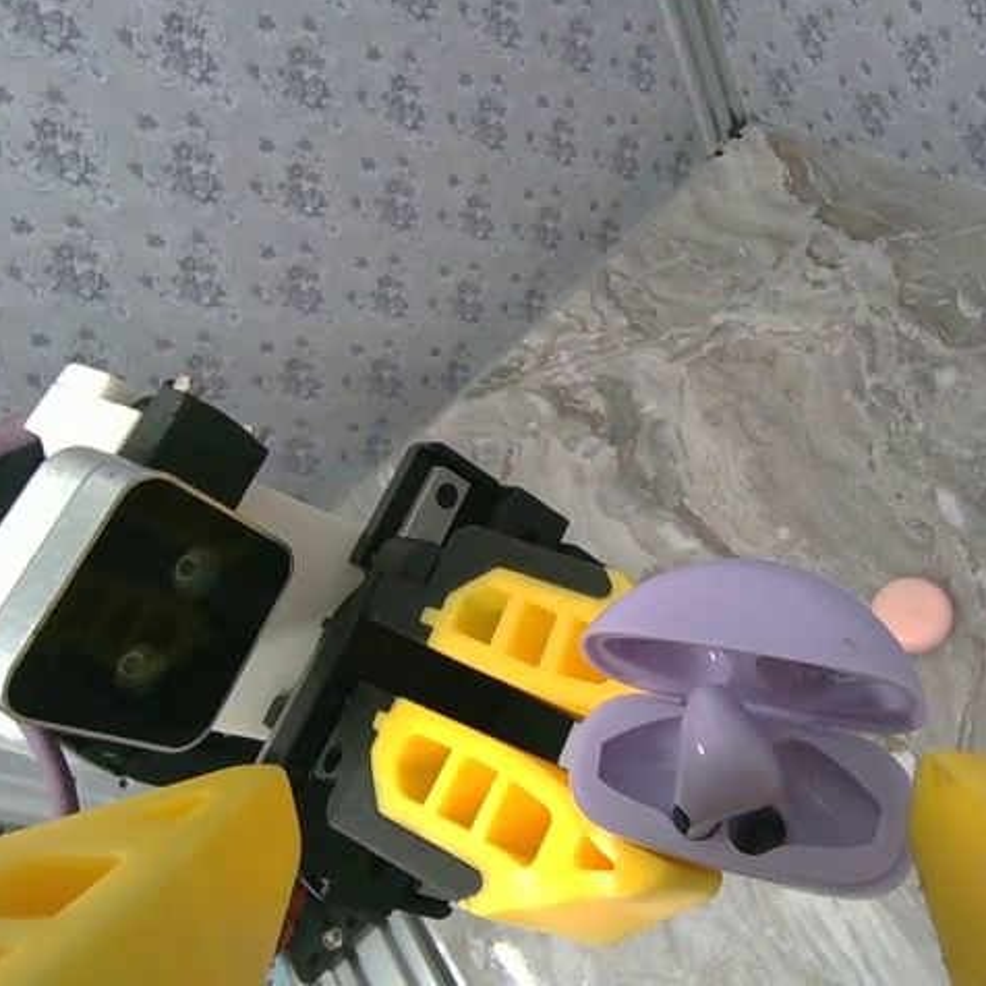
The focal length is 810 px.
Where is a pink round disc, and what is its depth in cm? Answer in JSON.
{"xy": [914, 607], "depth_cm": 50.8}
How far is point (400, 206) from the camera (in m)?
0.742
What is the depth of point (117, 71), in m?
0.564
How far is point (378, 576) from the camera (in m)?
0.170
